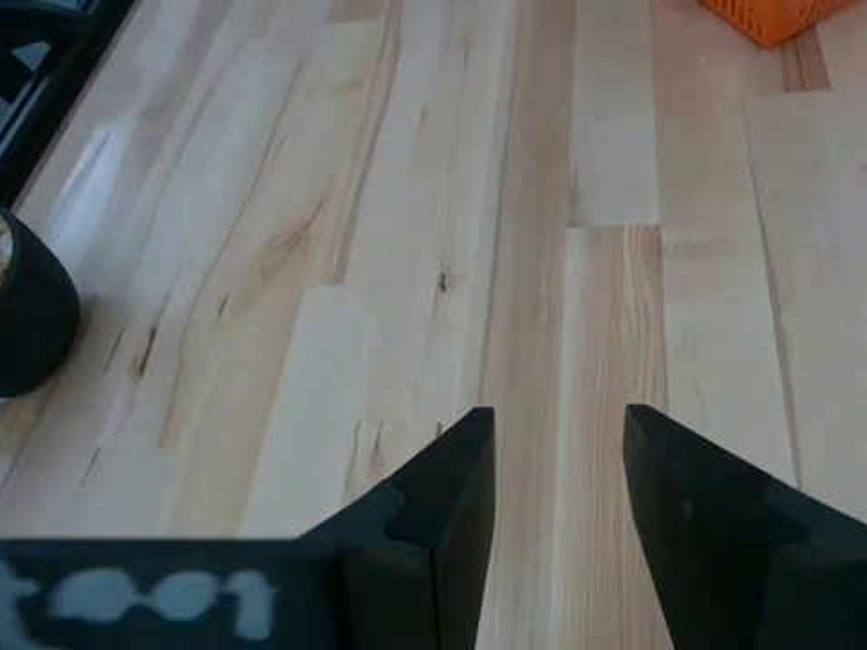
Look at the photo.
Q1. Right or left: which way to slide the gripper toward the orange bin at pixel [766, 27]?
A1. right

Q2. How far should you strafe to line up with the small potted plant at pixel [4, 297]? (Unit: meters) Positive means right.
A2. -0.236

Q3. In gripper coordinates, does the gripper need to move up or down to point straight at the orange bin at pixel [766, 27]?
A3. up

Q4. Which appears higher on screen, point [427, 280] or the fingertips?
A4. Point [427, 280].

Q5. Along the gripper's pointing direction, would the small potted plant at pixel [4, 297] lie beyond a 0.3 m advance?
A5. No.

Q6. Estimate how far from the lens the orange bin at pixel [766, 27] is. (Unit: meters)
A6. 0.301

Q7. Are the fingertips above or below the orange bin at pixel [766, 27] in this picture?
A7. Below.

